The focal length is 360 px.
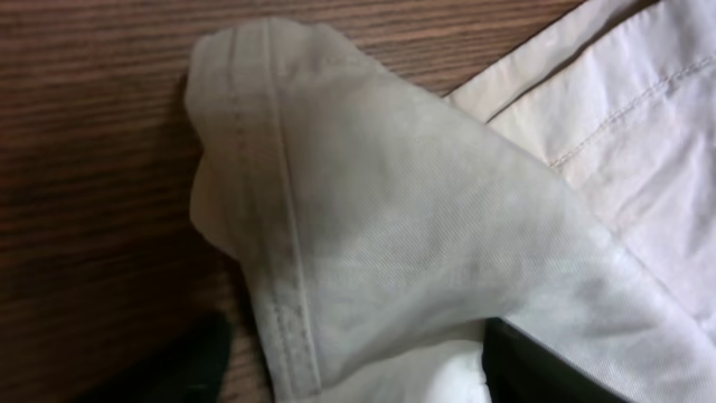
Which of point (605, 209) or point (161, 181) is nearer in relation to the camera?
point (161, 181)

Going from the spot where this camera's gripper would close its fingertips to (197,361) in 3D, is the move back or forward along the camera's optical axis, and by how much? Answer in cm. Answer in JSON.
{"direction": "back", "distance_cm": 2.0}

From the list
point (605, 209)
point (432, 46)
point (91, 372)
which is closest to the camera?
point (91, 372)

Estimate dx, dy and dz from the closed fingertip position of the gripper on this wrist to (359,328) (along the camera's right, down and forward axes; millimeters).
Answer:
(1, 5, 17)

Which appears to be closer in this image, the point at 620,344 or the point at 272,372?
the point at 272,372

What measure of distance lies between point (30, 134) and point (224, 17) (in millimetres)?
56

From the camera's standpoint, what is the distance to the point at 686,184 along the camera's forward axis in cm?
15.2

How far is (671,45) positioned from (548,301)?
117 millimetres

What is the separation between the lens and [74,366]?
0.299 feet

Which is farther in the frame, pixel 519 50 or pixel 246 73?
pixel 519 50

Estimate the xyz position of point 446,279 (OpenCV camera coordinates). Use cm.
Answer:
(2.9, 2.5, 11.9)

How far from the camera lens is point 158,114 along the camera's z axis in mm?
94

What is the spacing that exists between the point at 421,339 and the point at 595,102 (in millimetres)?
109

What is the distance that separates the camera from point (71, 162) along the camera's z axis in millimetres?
89

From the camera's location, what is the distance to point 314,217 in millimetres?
105

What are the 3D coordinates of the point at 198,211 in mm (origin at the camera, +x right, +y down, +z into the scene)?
(-43, 2, 97)

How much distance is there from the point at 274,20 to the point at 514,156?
0.09 meters

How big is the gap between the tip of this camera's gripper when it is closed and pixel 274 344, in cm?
2.5

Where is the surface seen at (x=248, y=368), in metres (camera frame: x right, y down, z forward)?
(-0.032, 0.048, 0.104)

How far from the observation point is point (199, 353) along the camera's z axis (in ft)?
0.25

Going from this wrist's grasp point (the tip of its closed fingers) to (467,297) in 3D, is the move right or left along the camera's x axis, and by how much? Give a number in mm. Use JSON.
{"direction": "right", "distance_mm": 38}

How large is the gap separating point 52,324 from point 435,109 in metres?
0.12

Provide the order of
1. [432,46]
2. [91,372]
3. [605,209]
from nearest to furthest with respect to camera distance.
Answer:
[91,372] < [432,46] < [605,209]

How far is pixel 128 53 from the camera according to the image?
9.2 centimetres

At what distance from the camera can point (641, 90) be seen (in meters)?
0.14

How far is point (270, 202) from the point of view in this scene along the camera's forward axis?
0.10 meters

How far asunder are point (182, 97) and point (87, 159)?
2.8 cm
